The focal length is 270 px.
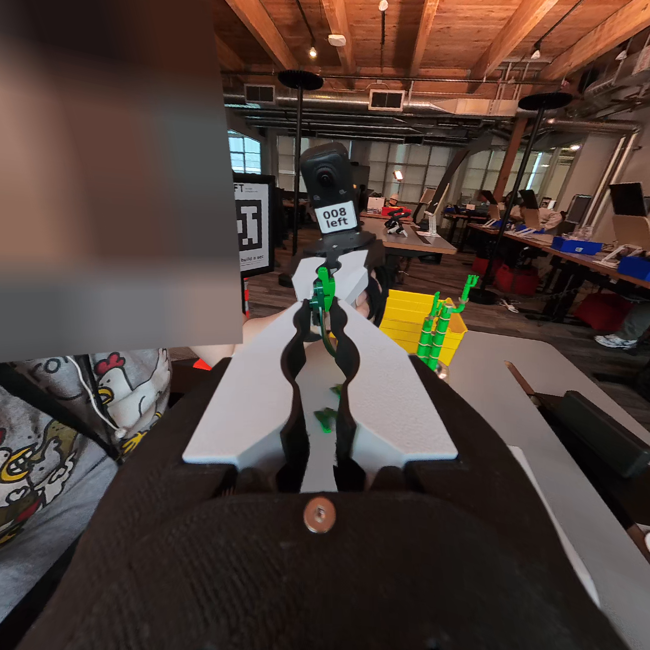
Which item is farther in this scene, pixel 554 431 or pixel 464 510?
pixel 554 431

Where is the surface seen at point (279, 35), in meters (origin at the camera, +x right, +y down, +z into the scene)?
(-0.804, -5.149, 4.854)

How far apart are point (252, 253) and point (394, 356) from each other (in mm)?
892

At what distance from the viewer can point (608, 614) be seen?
0.26 meters

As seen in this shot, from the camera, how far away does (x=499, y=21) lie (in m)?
4.02

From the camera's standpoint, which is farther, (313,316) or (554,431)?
(554,431)

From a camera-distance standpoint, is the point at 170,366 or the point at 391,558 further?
the point at 170,366

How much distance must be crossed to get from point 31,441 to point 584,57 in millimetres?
7055

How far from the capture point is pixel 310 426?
1.450 ft

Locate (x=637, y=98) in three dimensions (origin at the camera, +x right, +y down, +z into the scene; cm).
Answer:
(499.0, -361.8, 435.3)

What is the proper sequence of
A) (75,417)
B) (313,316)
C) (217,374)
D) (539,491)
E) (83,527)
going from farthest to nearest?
(539,491) > (83,527) > (75,417) > (313,316) > (217,374)

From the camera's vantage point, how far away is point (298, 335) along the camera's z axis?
4.11 inches

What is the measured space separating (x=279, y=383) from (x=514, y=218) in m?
4.92

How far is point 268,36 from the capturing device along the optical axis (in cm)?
443.0

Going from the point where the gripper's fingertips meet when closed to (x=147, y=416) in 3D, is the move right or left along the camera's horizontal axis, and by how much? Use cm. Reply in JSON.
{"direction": "left", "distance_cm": 25.1}

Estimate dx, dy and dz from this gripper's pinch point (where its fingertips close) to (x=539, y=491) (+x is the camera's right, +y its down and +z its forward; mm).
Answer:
(295, 240, 219)

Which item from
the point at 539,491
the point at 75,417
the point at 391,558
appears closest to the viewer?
the point at 391,558

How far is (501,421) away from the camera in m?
0.49

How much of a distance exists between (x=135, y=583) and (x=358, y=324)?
9.0 cm

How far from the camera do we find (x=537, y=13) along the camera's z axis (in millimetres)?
3208

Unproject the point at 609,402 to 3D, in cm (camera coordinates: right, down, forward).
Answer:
(58.1, 15.9, 55.8)

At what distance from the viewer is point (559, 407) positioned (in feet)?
1.62

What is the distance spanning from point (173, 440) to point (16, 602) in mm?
432

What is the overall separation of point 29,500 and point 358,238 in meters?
0.41

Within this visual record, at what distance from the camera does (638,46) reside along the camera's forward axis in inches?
151.20

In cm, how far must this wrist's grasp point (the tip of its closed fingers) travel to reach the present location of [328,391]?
39.5

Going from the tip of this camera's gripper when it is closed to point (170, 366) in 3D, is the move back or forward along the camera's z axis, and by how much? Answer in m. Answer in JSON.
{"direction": "forward", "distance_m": 0.284}
